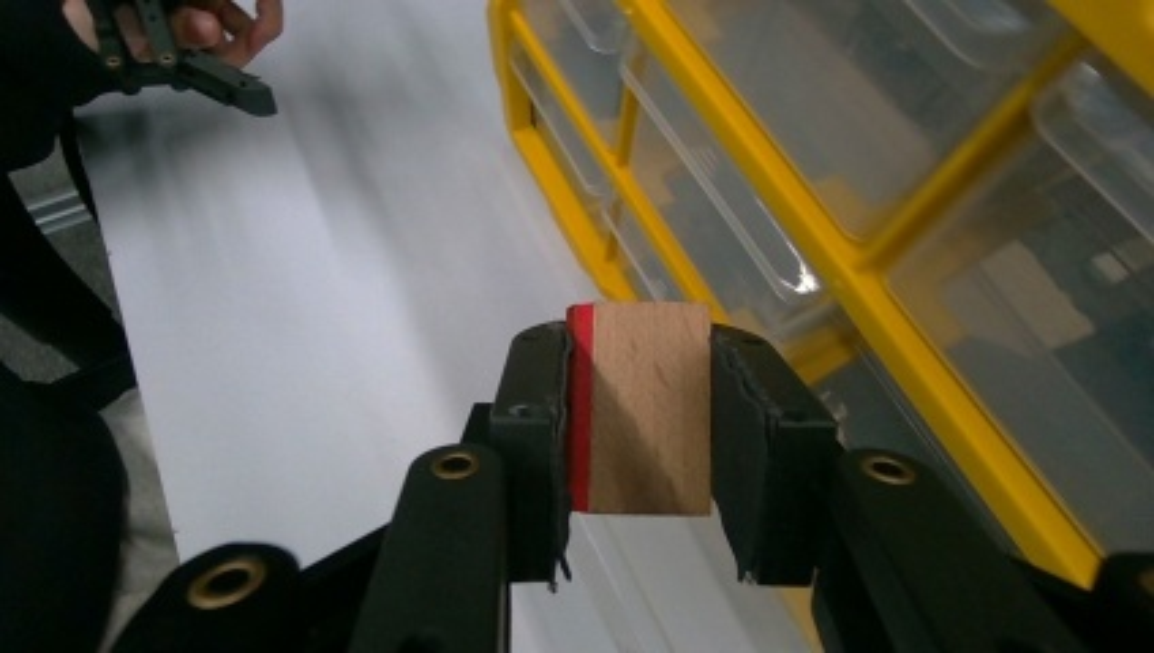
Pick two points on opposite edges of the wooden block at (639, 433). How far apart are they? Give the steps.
Actual size ≈ 2.8 cm
Edges: (639, 303), (639, 512)
Apparent size = 512 - 303 = 209 px
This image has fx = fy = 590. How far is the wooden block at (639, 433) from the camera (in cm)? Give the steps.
Depth = focal length * actual size / apparent size = 590 * 2.8 / 209 = 7.9 cm
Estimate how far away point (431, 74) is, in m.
0.468
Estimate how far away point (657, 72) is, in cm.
21.3
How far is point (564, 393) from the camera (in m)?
0.077
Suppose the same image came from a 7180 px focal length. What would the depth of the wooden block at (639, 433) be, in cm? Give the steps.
Depth = focal length * actual size / apparent size = 7180 * 2.8 / 209 = 96.2 cm
